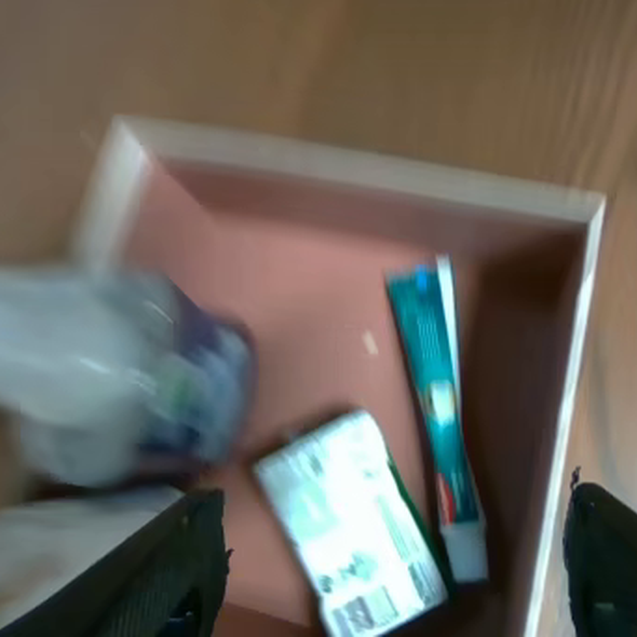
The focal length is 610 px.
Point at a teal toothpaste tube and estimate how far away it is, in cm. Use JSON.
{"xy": [421, 293], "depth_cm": 29.8}
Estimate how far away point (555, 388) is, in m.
0.23
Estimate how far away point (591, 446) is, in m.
0.28
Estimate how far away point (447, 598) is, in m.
0.27
